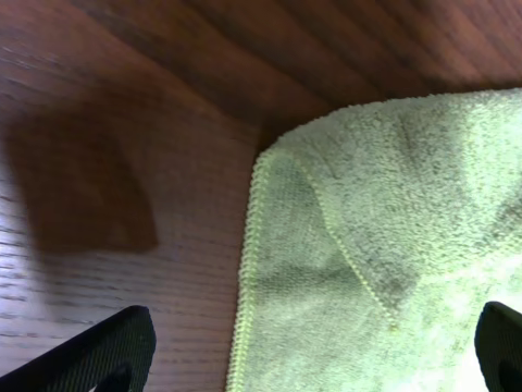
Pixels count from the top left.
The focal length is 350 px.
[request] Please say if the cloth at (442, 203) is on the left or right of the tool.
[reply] right
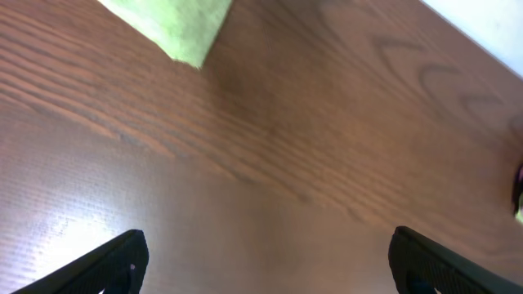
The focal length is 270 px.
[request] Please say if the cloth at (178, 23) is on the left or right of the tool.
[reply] left
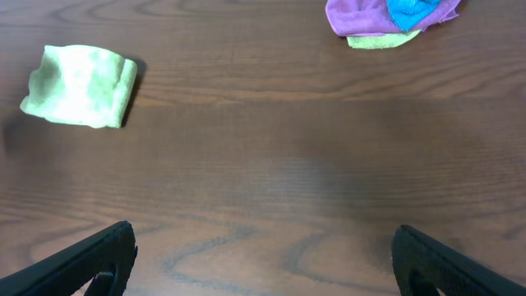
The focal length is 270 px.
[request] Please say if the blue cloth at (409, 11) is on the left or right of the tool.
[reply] right
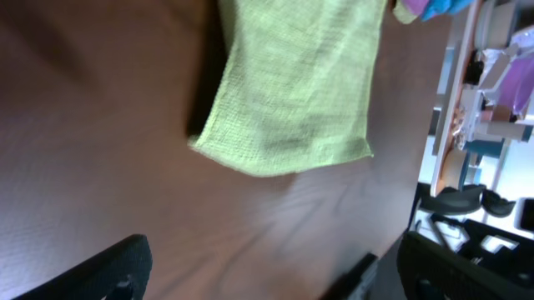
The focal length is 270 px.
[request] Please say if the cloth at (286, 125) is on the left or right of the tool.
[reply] right
